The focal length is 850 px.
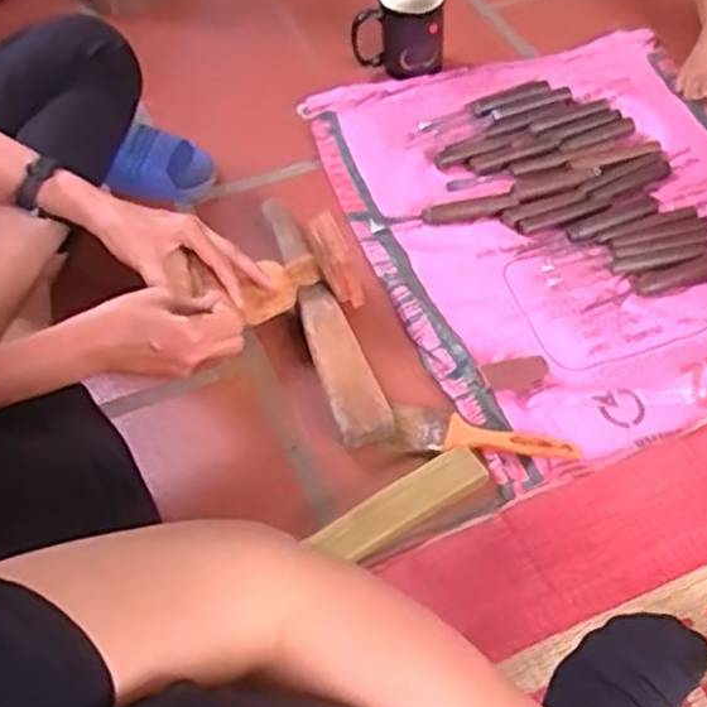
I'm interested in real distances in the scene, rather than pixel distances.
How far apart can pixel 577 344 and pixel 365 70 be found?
540mm

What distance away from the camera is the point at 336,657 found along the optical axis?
32.9 centimetres

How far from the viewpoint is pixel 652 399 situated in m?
0.767

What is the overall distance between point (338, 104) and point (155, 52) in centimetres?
28.6

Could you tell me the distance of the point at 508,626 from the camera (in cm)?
65.2

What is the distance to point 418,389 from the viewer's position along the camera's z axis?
80.0 cm

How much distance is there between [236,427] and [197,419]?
0.129 ft

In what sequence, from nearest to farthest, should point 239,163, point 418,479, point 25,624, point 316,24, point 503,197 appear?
point 25,624 < point 418,479 < point 503,197 < point 239,163 < point 316,24

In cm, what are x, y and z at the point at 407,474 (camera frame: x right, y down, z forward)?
(4.9, 10.8, 74.3)

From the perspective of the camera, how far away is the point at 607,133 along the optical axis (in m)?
1.028

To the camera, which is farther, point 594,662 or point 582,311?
point 582,311

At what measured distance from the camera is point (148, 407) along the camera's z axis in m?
0.838

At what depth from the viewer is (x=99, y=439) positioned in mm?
697

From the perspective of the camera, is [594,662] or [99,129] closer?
[594,662]

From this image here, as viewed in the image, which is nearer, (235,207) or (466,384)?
(466,384)

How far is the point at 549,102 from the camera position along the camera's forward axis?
106.7 cm

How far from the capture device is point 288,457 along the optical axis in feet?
2.554

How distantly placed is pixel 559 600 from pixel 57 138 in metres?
0.656

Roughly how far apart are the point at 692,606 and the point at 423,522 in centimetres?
23.2

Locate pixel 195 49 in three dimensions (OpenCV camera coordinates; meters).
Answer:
(-0.206, -0.406, 1.240)

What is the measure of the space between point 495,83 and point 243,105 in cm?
34.3

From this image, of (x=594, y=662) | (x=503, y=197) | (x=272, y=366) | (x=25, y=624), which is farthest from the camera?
(x=503, y=197)

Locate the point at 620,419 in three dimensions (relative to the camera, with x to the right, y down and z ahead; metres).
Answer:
(0.248, 0.062, 0.760)
